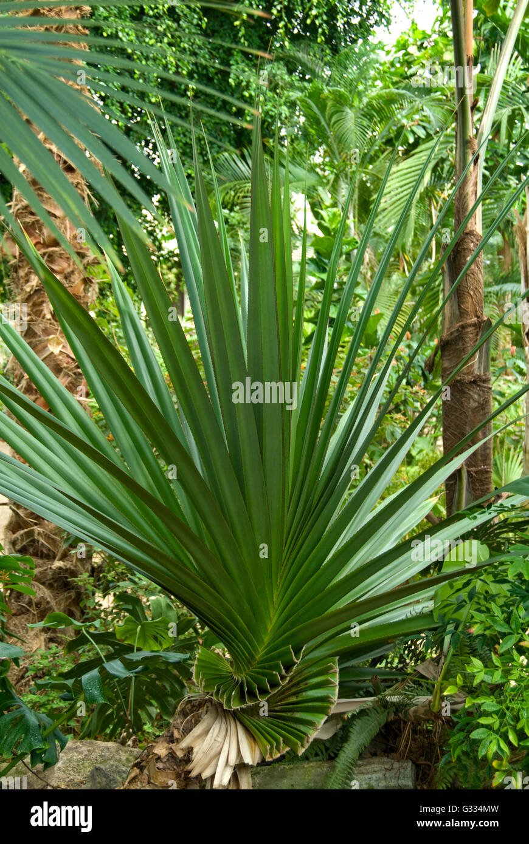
Report the depth value at the fern near column 356, row 744.
Answer:
2.27 m
The rock near column 320, row 773 is how far from the camera?
Answer:
2.37 m
Length of the rock near column 320, row 773 (longest side)?
Answer:
0.39 m
What distance is there between the fern near column 356, row 744 and the rock near column 320, row 773?
Answer:
0.17 m
